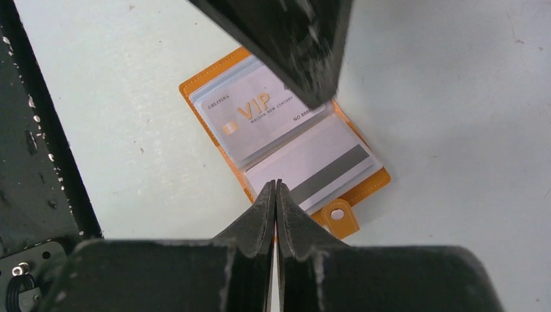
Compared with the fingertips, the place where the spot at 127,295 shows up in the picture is lower.
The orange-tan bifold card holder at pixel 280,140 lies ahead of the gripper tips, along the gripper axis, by 0.071 metres.
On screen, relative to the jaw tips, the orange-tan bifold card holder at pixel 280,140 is higher.
